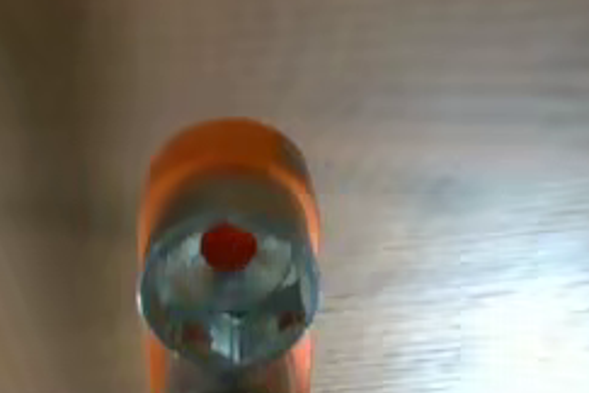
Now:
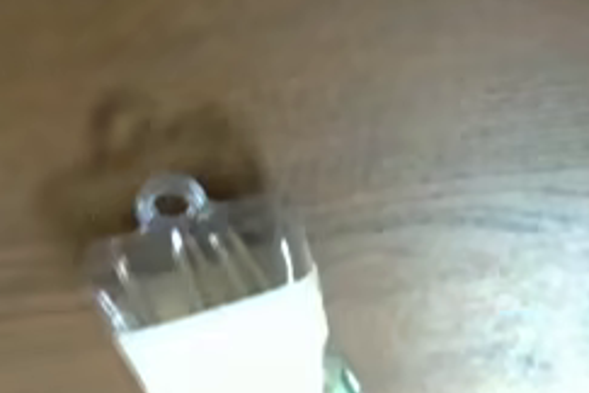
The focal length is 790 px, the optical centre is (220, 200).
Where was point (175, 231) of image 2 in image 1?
out of view
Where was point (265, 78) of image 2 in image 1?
out of view
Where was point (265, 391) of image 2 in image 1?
out of view
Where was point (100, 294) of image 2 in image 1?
out of view
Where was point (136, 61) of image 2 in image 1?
out of view
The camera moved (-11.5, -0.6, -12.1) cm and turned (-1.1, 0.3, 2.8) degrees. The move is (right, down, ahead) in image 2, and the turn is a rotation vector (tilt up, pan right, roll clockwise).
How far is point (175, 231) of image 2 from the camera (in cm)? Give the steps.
Match in image 1: out of view, so can't triangulate
Depth ≈ 24.7 cm
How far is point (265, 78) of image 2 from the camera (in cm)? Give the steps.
Match in image 1: out of view, so can't triangulate
Depth ≈ 24.6 cm
